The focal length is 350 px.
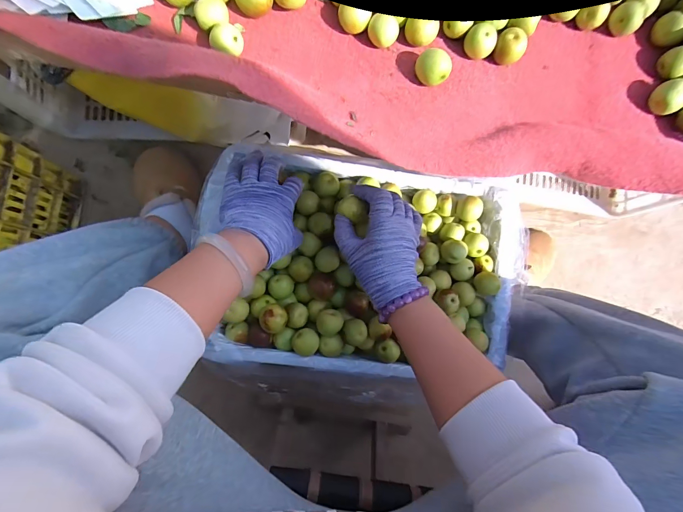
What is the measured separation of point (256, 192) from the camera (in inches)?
15.70

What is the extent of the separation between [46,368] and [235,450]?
8.56 inches

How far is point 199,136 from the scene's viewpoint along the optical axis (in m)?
0.583

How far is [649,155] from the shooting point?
0.347m

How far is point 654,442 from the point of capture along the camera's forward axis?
30.4 centimetres

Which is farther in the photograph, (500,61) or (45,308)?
(500,61)

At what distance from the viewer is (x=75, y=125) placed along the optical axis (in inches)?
26.82

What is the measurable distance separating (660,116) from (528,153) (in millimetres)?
172

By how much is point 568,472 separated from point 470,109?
34.1cm

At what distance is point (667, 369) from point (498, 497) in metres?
0.228

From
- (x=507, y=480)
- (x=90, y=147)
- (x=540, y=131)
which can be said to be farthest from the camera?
(x=90, y=147)

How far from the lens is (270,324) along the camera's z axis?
0.429 metres

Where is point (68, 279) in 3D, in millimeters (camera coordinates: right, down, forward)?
(-270, 23, 344)

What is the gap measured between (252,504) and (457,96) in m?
0.453

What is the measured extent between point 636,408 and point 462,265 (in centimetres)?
23.5

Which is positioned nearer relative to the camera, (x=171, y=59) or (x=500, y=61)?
(x=171, y=59)

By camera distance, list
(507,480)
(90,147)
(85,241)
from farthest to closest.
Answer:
(90,147)
(85,241)
(507,480)

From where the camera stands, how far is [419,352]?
350 millimetres

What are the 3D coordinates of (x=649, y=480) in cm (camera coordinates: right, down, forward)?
(26.3, 19.2, 29.6)

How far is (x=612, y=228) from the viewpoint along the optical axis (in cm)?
75.1

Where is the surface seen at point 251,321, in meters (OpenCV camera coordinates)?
(-0.121, 0.087, 0.465)

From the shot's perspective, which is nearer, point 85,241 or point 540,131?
point 540,131

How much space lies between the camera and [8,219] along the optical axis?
1.890 ft
